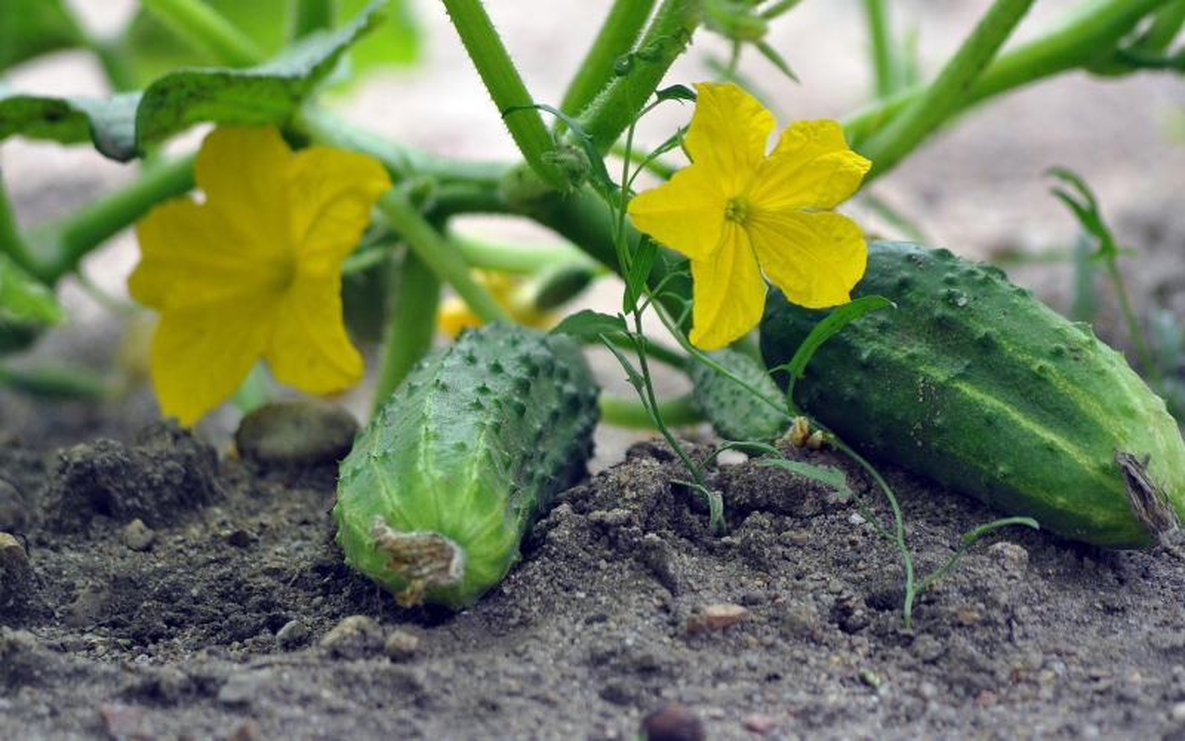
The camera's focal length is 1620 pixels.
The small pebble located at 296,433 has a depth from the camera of 13.6 in.
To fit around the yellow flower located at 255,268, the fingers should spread 1.8 in.
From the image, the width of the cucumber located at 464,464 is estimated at 1.3 in.
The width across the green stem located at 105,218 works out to 0.4 in.
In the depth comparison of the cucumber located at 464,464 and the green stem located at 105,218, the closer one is the cucumber.
